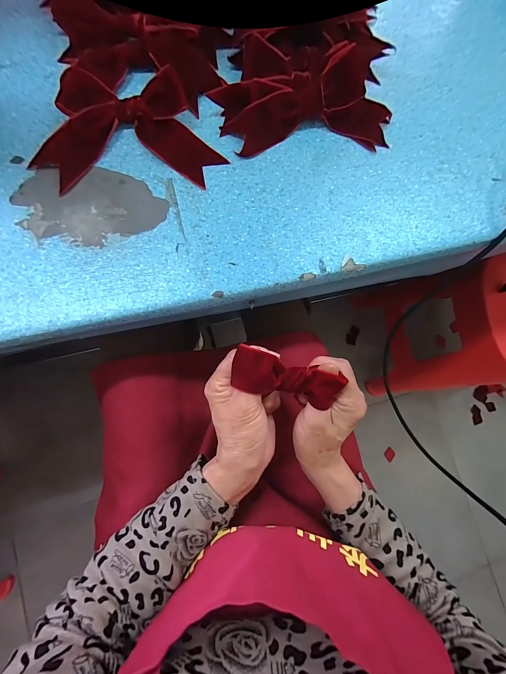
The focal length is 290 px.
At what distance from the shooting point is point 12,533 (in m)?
0.859

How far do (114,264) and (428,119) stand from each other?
1.161ft

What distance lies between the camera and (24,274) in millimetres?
239

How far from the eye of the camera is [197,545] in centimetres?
25.6

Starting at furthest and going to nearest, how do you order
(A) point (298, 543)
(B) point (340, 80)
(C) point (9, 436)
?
(C) point (9, 436)
(B) point (340, 80)
(A) point (298, 543)

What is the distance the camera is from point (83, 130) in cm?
25.5

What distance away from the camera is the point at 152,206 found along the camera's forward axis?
0.851 ft

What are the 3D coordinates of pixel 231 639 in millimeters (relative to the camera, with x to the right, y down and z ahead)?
(-14, 203, 192)

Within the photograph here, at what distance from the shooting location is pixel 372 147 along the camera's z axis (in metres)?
0.290

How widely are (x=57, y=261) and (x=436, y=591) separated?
45.2 centimetres

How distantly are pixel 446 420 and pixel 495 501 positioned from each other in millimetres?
339

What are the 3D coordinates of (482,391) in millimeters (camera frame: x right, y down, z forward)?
(848, 200, 1055)

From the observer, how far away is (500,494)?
1.019 m

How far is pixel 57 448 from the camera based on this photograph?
98.4 centimetres

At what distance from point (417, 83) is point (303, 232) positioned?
0.220 meters

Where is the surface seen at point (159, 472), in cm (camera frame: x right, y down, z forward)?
(-10.9, 15.9, 33.3)

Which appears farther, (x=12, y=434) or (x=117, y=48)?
(x=12, y=434)

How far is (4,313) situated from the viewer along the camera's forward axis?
0.758ft

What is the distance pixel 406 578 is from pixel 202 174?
42.6 cm

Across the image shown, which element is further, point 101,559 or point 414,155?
point 414,155

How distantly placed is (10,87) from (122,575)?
44.7 centimetres

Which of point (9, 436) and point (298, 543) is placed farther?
point (9, 436)

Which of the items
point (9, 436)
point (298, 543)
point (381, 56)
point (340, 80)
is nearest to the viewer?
point (298, 543)
